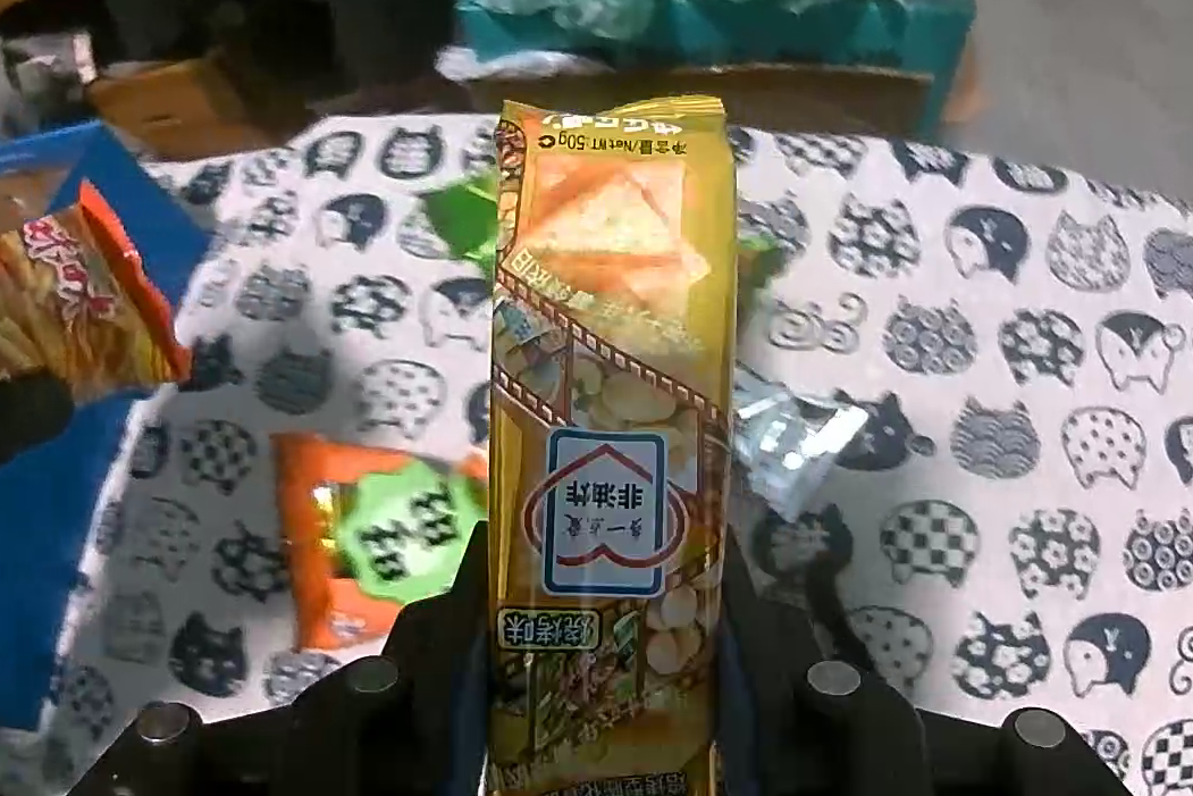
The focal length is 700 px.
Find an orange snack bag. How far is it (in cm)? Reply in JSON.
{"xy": [55, 295], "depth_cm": 14.3}
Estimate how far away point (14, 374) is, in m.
0.132
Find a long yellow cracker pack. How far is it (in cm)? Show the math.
Pixel: (616, 212)
Endpoints: (493, 602), (718, 609)
Span in pixels = sqrt((718 - 493)**2 + (609 - 602)**2) = 225 px
Physical span ~ 3.2 cm
Depth = focal length * physical span / span in pixels = 700 * 3.2 / 225 = 10.0 cm
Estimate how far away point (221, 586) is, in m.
0.265
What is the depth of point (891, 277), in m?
0.284
